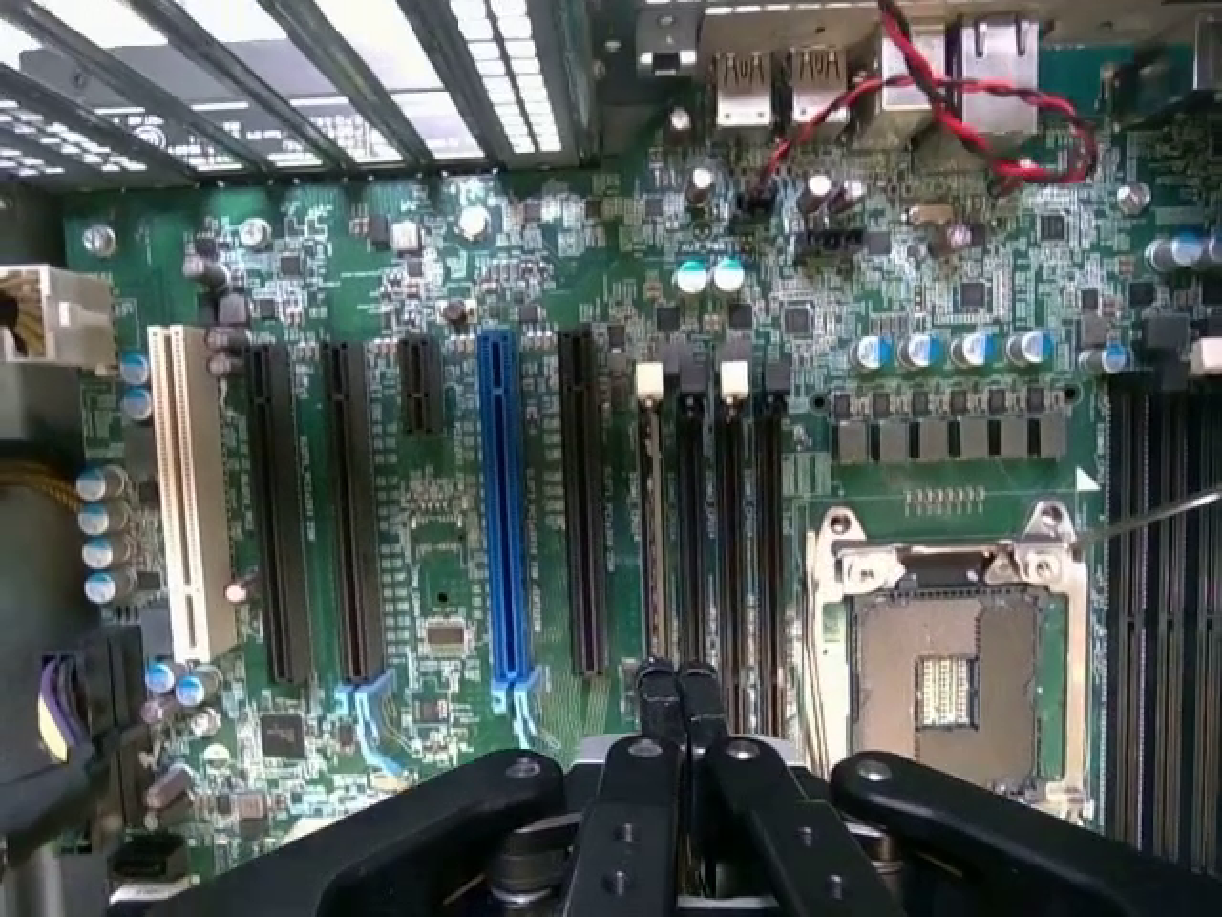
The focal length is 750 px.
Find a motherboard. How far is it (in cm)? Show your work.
Location: (468, 444)
Edge pixels: (97, 503), (1115, 447)
Size in pixels = √((1115 − 97)² + (503 − 447)²) = 1020 px
Actual size ≈ 27.0 cm
Distance = focal length × actual size ÷ size in pixels = 750 × 27.0 ÷ 1020 = 19.9 cm
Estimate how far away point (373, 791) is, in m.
0.209
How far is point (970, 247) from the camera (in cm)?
19.4
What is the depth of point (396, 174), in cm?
19.6
